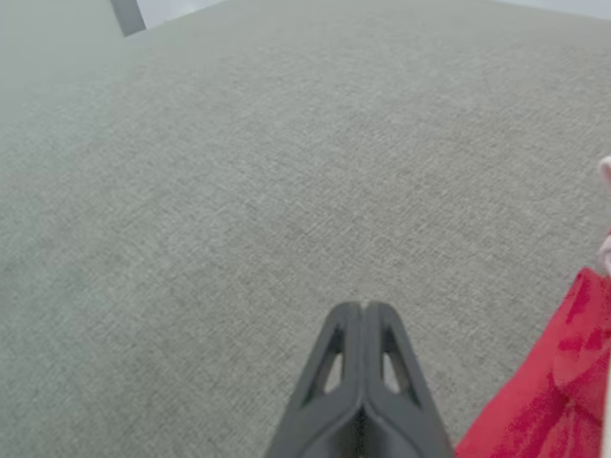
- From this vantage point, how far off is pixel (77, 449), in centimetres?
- 18.8 cm
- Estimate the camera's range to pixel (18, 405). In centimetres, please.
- 20.8 cm
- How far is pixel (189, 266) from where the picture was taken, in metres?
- 0.238 m
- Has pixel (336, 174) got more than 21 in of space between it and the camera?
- No
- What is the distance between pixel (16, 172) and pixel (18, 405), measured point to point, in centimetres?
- 16.0 cm
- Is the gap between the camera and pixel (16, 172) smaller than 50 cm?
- Yes
